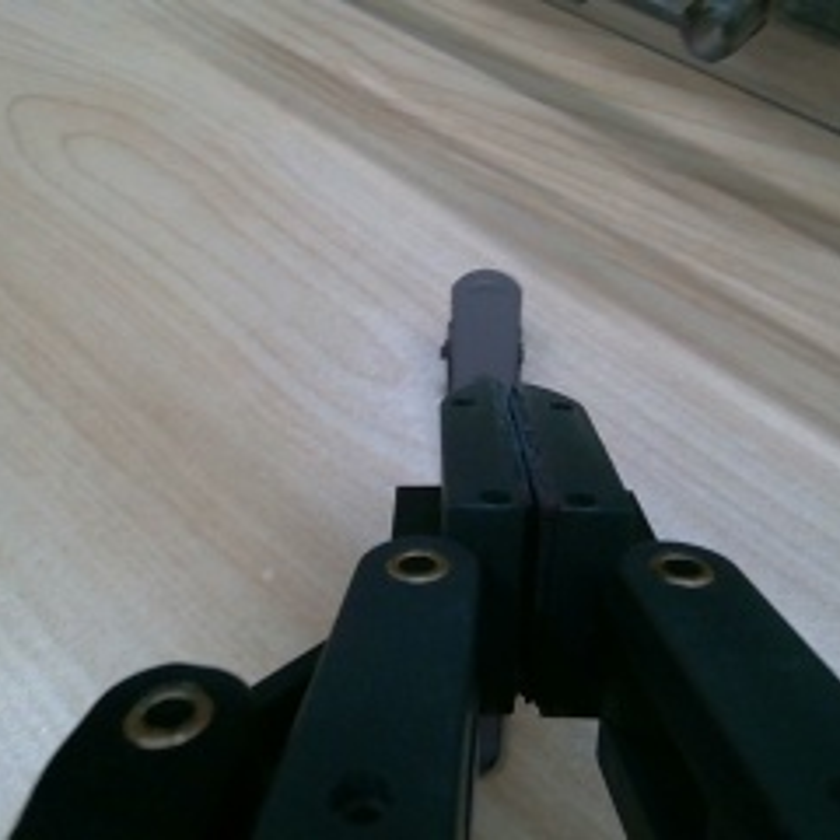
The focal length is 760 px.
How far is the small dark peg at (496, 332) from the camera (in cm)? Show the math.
Real size ≈ 1.1 cm
Opposite edges: (449, 332), (523, 332)
Size in pixels = 523 − 449 = 74 px
Depth = focal length × real size ÷ size in pixels = 760 × 1.1 ÷ 74 = 11.3 cm
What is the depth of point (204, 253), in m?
0.15
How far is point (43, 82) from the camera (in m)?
0.18
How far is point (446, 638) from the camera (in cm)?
6.2
